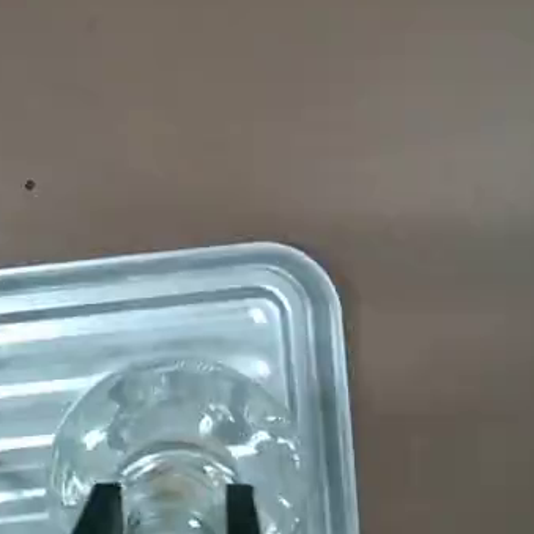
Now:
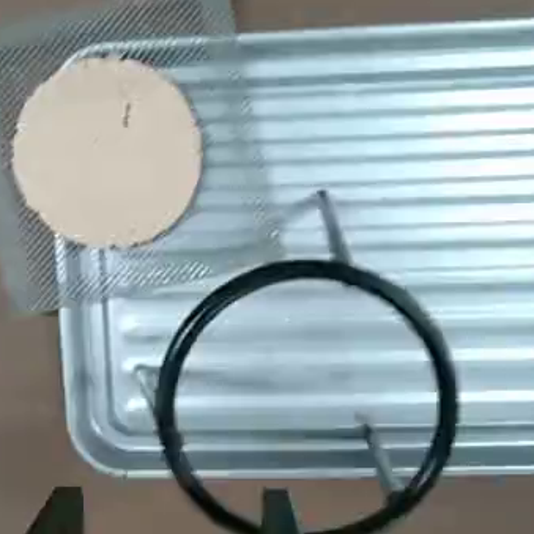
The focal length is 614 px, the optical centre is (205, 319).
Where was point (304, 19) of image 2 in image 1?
out of view
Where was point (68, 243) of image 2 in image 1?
out of view
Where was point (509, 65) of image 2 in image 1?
[182, 289]
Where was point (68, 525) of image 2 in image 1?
on the gripper
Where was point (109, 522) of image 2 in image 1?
out of view
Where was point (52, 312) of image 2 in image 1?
out of view
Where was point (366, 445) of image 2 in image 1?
out of view
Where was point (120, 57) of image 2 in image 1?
out of view
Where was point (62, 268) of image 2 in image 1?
out of view
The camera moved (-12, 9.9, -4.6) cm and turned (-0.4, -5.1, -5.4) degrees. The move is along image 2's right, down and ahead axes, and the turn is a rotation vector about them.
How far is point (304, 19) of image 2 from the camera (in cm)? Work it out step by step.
Same point in image 1: out of view, so can't triangulate
Estimated depth ≈ 27.1 cm
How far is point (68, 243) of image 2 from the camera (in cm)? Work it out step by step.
Same point in image 1: out of view, so can't triangulate
Estimated depth ≈ 28.1 cm
